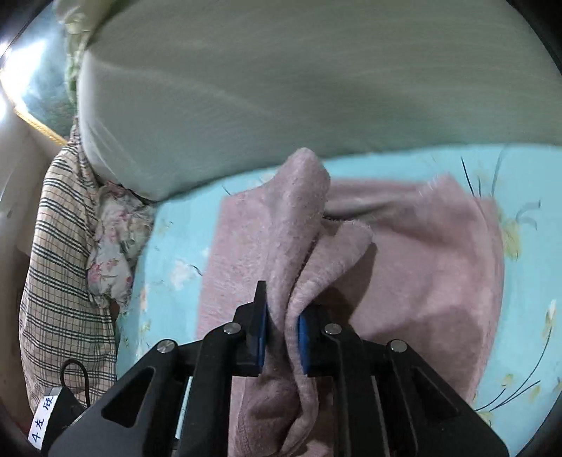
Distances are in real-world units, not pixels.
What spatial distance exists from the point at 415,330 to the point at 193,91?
331 mm

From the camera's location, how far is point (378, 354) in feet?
0.217

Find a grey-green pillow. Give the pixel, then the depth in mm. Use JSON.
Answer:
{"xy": [316, 88], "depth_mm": 188}

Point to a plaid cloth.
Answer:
(60,246)

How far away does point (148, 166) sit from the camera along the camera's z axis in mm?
382

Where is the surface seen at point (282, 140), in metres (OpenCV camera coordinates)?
(0.003, -0.127, 0.275)

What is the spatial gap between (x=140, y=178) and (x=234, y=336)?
0.505 metres

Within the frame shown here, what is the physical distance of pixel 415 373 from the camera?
0.176 ft

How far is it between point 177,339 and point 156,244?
272 mm

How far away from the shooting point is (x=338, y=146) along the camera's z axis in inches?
10.05

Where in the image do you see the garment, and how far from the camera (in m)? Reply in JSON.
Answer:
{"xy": [422, 281], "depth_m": 0.129}

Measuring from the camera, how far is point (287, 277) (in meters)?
0.101

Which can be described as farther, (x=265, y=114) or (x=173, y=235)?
(x=173, y=235)

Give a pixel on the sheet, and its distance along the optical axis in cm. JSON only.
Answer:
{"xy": [176, 246], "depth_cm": 44.1}

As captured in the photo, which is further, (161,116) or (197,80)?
(161,116)

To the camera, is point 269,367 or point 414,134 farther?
point 414,134

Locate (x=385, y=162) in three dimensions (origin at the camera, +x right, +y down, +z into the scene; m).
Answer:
(0.126, -0.085, 0.227)

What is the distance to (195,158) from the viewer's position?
0.344 meters

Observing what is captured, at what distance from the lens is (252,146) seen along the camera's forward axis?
29.6 centimetres

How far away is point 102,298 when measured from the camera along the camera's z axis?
51.8 cm

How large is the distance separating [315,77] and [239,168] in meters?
0.209
